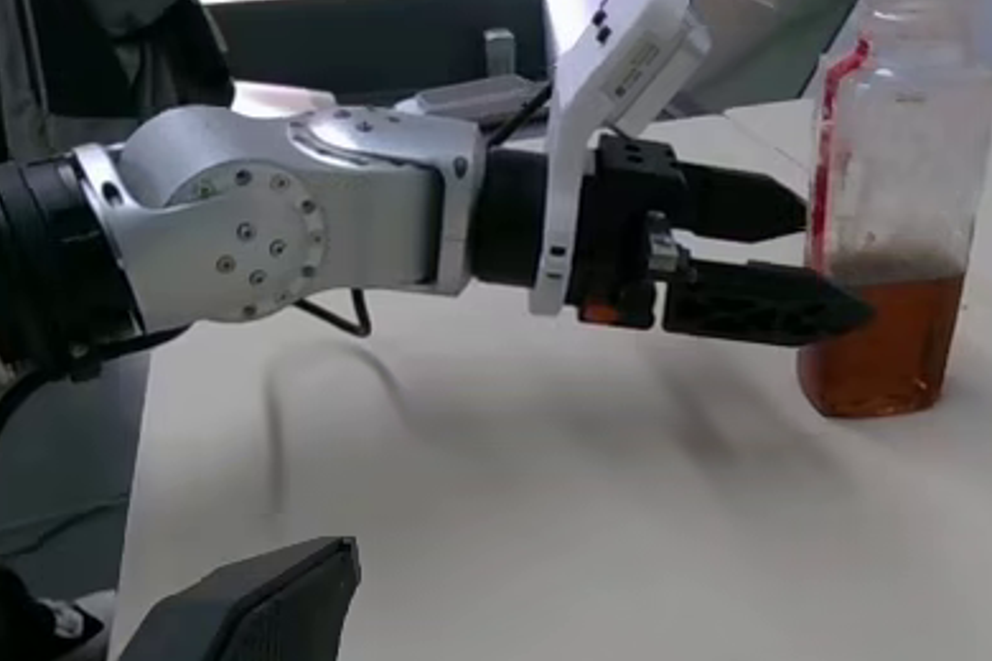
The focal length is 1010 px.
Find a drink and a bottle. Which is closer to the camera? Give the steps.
Drink: at (881, 369), depth ~ 40.3 cm
Bottle: at (904, 105), depth ~ 33.5 cm
Depths: 33.5 < 40.3
Answer: bottle
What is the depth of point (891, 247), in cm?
36.7
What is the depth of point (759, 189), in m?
0.389
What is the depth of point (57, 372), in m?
0.324
